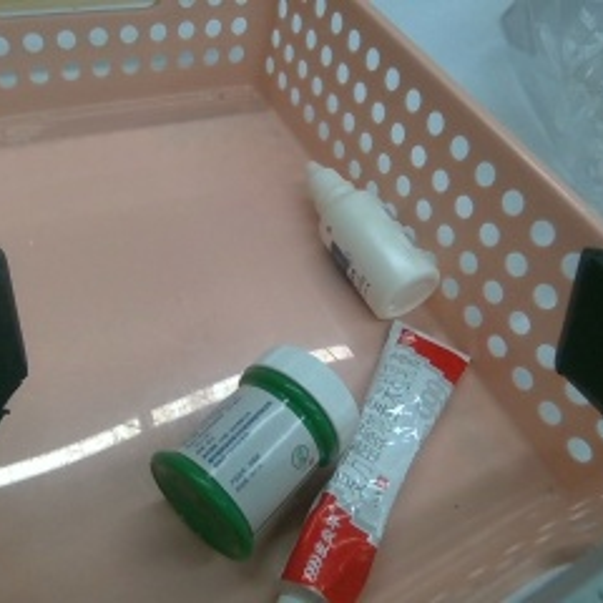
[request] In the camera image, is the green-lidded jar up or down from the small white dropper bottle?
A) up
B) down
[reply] B)
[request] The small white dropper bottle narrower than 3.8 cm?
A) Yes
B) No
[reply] A)
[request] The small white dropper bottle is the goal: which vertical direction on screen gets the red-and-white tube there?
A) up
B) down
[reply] A)
